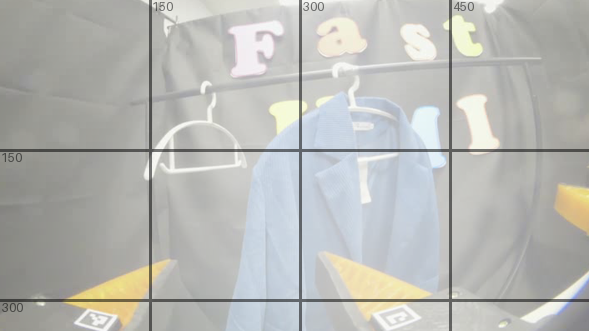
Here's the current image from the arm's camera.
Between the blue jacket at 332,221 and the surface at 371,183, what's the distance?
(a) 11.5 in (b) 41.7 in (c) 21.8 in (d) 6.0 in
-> d
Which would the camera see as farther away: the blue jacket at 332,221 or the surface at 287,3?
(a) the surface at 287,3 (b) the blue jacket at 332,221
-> a
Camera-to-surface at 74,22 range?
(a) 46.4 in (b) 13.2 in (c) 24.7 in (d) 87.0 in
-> c
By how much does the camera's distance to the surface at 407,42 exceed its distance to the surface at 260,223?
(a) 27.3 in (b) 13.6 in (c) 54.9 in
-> a
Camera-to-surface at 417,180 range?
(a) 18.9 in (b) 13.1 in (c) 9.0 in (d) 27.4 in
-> a
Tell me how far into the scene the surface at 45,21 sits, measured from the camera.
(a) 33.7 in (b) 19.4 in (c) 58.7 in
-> b
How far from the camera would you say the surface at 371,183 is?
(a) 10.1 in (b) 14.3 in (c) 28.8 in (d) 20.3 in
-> d
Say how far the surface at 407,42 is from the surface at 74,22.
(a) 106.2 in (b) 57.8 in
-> b
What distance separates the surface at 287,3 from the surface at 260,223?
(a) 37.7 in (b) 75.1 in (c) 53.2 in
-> c
